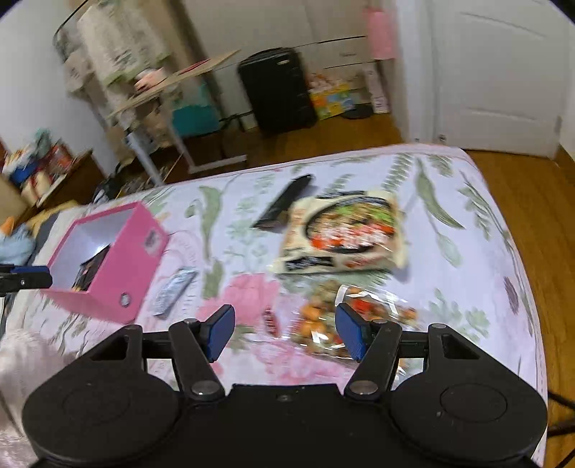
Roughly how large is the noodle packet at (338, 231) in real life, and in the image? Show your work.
Real size ≈ 16.0 cm
Opposite edges: (284, 235), (401, 227)
Apparent size = √((401 − 284)² + (235 − 227)²) = 117 px
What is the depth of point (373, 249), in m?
0.304
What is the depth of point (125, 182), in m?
1.723
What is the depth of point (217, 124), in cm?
157.1
